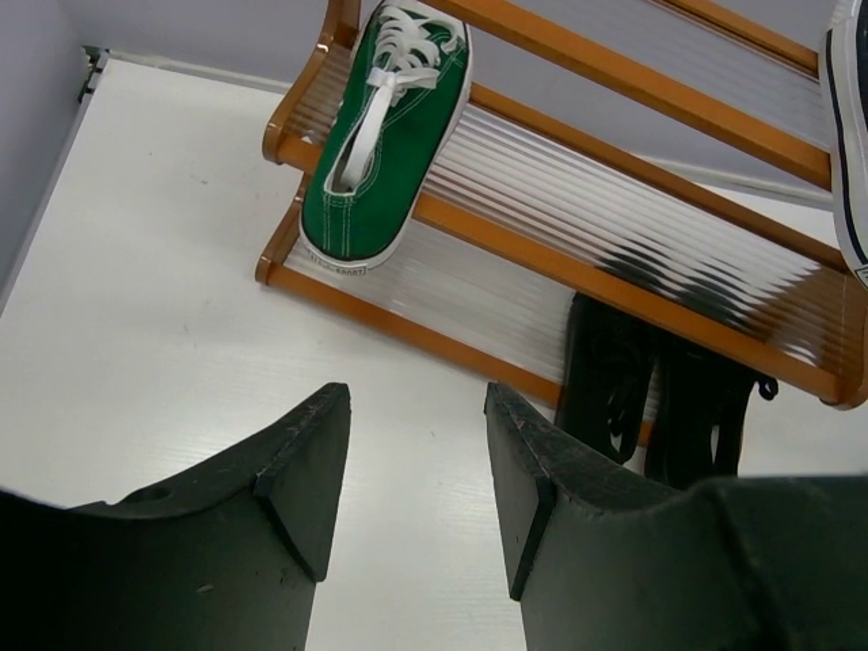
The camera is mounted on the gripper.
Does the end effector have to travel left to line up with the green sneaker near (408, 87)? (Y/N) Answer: Y.
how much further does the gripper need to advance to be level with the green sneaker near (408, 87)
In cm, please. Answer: 24.7 cm forward.
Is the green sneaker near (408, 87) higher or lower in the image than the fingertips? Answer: Higher.
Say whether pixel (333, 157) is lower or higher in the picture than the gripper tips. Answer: Higher.
